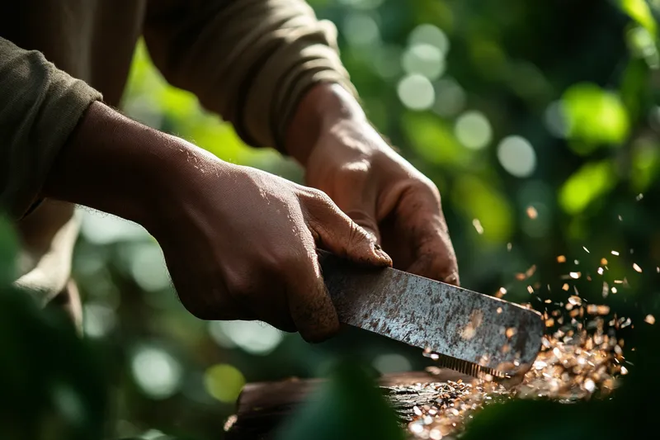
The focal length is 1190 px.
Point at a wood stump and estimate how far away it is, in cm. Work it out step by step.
Pixel: (294, 391)
Edge pixels: (228, 421), (468, 376)
Span in the image = sqrt((468 - 228)^2 + (421 - 376)^2) = 244 px
Actual span: about 23.3 cm
Distance from the camera = focal length * actual span / span in the image = 1190 * 23.3 / 244 = 113.6 cm
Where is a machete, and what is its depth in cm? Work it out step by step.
Pixel: (436, 317)
Edge pixels: (323, 277), (538, 352)
Span in the image = sqrt((538 - 323)^2 + (352 - 277)^2) = 228 px
Actual span: about 18.9 cm
Distance from the camera = focal length * actual span / span in the image = 1190 * 18.9 / 228 = 98.6 cm
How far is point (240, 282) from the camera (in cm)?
96.9
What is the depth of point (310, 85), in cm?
132.0
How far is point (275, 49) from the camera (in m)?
1.35
